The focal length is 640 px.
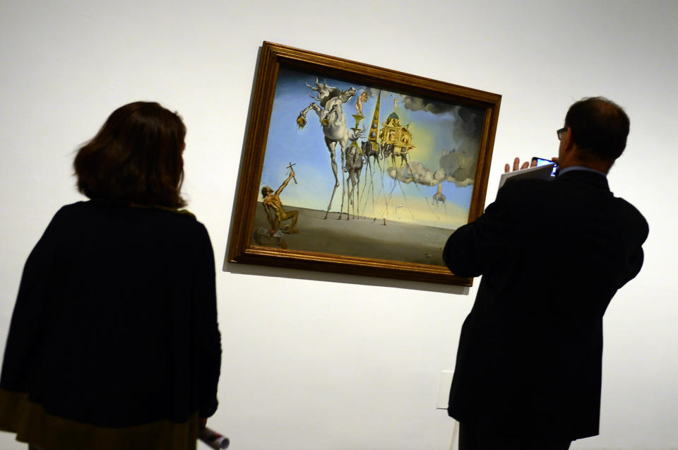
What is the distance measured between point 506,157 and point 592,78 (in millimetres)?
889

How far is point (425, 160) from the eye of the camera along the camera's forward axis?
390 cm

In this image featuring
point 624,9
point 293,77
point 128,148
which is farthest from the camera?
point 624,9

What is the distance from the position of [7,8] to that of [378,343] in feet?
8.85

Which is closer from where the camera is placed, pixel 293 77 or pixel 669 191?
pixel 293 77

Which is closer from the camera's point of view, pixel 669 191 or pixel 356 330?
pixel 356 330

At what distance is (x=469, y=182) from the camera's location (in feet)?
13.2

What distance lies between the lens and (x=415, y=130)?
385cm

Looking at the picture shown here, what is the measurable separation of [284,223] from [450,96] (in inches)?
50.7

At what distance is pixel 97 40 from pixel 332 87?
1.26m

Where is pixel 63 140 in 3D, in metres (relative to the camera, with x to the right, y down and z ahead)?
(-1.38, -0.42, 3.21)

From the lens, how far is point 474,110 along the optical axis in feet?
13.1

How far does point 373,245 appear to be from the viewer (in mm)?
3834

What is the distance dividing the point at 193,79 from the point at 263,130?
1.49 feet

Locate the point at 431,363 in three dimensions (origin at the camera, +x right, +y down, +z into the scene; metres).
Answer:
(0.60, 0.89, 4.11)

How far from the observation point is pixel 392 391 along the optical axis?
158 inches

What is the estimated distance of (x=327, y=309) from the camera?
3.81 metres

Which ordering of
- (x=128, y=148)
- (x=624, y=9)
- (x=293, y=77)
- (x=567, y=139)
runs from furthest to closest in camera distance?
(x=624, y=9) > (x=293, y=77) > (x=567, y=139) > (x=128, y=148)

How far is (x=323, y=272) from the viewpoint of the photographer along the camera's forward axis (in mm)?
3781

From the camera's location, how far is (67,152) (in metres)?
3.22

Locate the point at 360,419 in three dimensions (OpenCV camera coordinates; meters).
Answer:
(0.13, 1.20, 3.95)

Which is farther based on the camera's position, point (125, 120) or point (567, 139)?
point (567, 139)

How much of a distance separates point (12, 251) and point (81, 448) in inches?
67.8
